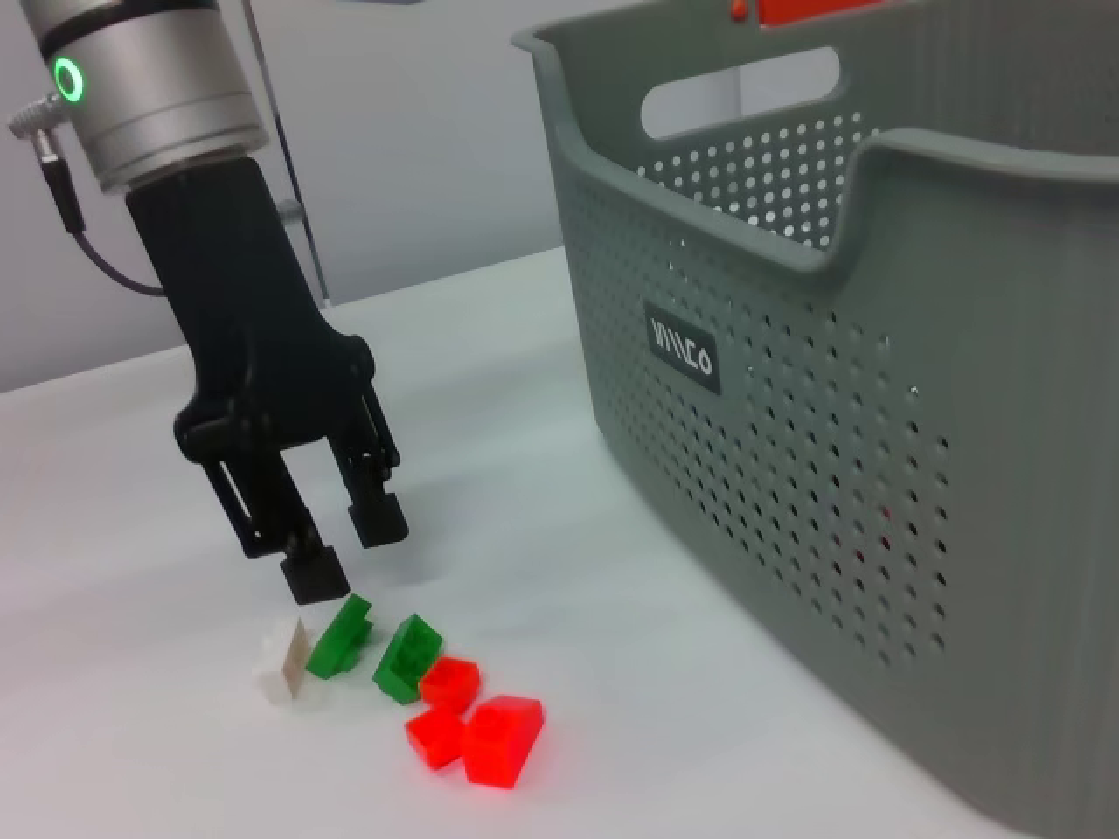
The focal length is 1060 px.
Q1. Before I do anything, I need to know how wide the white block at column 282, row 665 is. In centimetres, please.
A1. 1.8 centimetres.

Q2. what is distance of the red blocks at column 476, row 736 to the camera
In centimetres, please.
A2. 35.2 centimetres.

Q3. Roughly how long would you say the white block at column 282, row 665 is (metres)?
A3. 0.036 metres.

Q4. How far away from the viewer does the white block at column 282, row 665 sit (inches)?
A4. 15.7 inches.

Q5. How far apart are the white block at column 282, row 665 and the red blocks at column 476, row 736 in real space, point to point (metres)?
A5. 0.091 metres.

